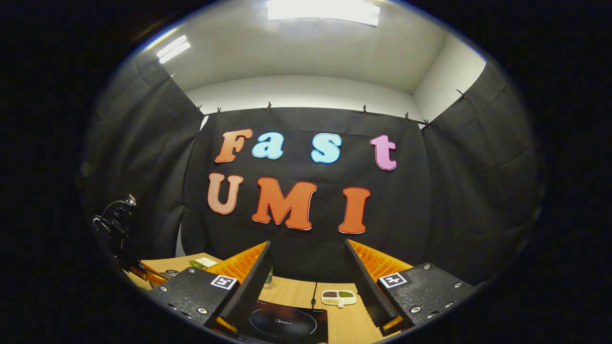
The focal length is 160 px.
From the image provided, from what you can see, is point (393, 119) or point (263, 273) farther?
point (393, 119)

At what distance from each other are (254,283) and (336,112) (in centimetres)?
96.8

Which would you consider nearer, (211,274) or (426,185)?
(211,274)

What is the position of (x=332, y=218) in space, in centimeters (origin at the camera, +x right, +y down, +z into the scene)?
(13.2, 16.5, 72.1)

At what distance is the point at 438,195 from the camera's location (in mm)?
654

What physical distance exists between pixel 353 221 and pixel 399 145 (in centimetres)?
56.2

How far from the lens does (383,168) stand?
2.441ft

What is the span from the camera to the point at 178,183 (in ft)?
2.756

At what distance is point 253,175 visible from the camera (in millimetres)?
807

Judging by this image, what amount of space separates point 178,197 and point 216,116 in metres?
0.734

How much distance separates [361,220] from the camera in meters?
0.706

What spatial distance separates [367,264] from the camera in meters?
0.091

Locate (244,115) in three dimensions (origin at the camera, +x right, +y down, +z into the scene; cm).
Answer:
(-39.9, -54.5, 90.2)

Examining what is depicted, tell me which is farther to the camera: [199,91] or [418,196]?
[199,91]

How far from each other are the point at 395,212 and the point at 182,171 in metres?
1.376

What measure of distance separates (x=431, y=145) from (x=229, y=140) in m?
1.309

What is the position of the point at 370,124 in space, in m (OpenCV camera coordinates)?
(0.385, -0.411, 0.796)

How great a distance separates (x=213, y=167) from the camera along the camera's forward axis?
0.858 metres

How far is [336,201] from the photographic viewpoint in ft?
2.402

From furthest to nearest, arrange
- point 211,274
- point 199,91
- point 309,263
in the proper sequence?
point 199,91 > point 309,263 > point 211,274

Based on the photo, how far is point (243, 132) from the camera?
0.865 metres

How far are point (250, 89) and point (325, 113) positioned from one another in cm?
156.8

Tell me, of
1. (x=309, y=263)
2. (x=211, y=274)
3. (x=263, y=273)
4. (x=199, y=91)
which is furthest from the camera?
(x=199, y=91)
